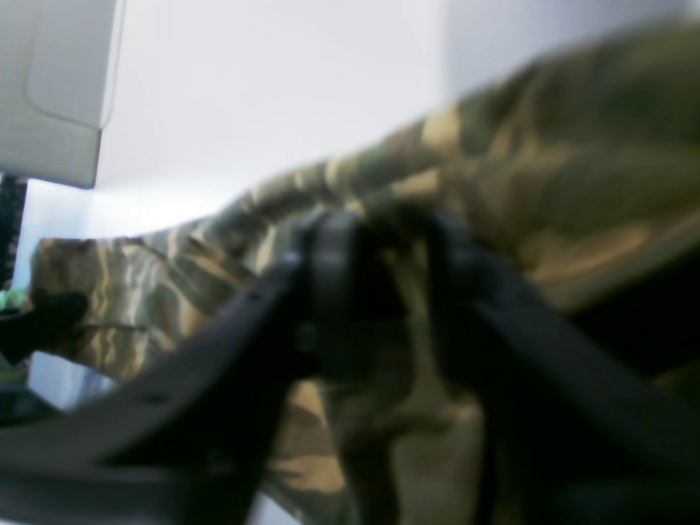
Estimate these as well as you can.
the spot at pixel (69,103) or the spot at pixel (506,63) in front - the spot at pixel (506,63)
the spot at pixel (383,105) or the spot at pixel (453,58) in front - the spot at pixel (453,58)
Euclidean distance the spot at pixel (426,63) to the spot at pixel (377,132) - 3.8 centimeters
the spot at pixel (404,113) camera range - 18.3 centimeters
the spot at pixel (426,63) range from camera - 17.6 centimeters
depth of the spot at pixel (377,132) - 19.4 centimeters
